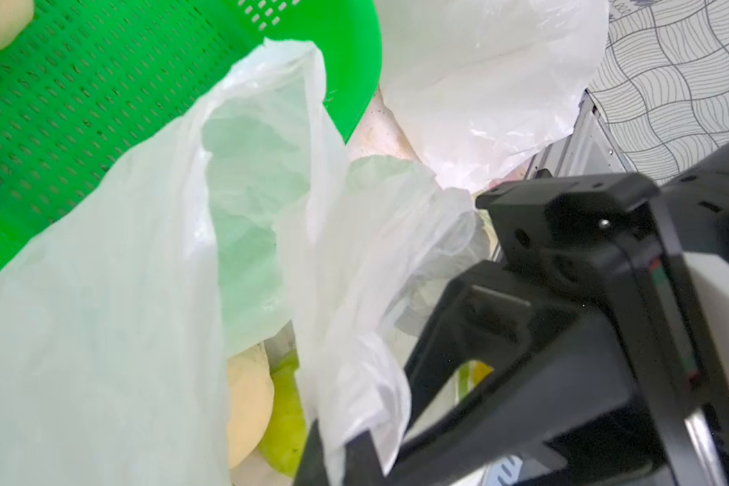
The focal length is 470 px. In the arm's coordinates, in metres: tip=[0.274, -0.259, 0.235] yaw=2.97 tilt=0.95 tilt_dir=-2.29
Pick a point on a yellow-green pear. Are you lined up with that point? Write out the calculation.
Yellow-green pear: at (288, 417)
Going straight down, the gripper lands at: (110, 376)
Error right in the image: about 0.088 m
Error up in the image: about -0.021 m
Image right, in the arm's axes = (cos(yaw), sin(yaw)) = (cos(2.97), sin(2.97)) = (-0.985, 0.171)
Image up, in the arm's axes = (-sin(yaw), cos(yaw)) = (-0.171, -0.985)
Move = error right * image right + error up * image up = 0.088 * (-0.985, 0.171) + (-0.021) * (-0.171, -0.985) = (-0.083, 0.036) m
New position = tip + move = (0.274, -0.259) + (-0.083, 0.036) = (0.191, -0.223) m
Distance to move = sqrt((-0.083)^2 + 0.036^2) = 0.090 m
Lined up (within 0.02 m)? 0.090 >= 0.02, so no
